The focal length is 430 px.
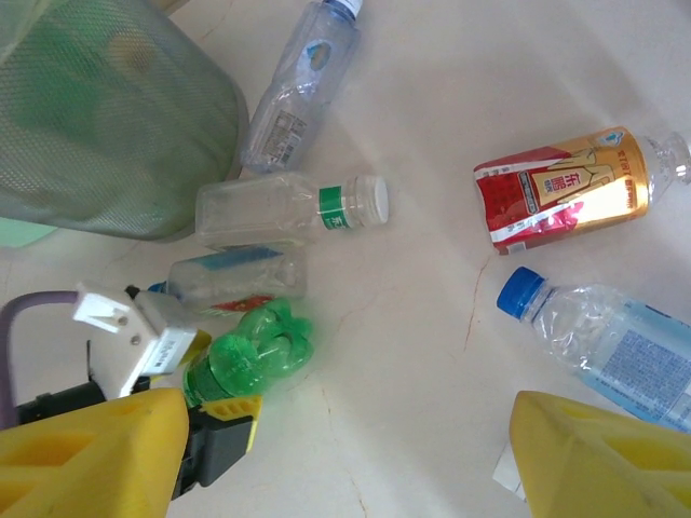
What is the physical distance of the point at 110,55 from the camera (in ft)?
0.944

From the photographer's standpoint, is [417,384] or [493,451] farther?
[417,384]

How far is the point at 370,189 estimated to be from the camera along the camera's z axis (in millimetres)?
324

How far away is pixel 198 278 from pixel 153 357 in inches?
4.47

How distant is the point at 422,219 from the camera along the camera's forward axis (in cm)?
34.1

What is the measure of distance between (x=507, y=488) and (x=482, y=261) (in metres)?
0.156

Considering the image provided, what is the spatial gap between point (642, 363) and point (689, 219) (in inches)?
4.36

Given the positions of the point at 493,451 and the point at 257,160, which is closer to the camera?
the point at 493,451

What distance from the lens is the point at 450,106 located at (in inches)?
13.64

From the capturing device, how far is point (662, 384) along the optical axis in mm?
213

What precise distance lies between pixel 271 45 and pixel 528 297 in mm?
364

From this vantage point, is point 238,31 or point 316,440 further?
point 238,31

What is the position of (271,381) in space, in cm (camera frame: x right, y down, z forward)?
(-5.7, 9.7, 33.7)

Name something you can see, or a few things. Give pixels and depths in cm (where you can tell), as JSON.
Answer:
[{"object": "brown-labelled bottle", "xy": [561, 189], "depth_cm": 24.8}, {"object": "blue-capped clear bottle", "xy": [605, 336]}]

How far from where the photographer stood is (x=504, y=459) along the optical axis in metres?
0.287

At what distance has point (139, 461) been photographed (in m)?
0.075

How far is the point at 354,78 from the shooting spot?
0.393 metres

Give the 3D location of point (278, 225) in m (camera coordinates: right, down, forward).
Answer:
(-0.053, -0.028, 0.343)
